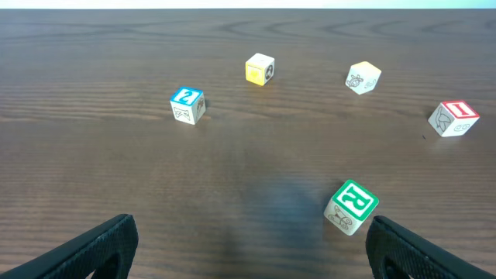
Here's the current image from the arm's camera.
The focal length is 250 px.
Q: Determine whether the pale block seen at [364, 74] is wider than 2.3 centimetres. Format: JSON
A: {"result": true}
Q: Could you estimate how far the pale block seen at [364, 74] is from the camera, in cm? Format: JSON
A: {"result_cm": 33.0}
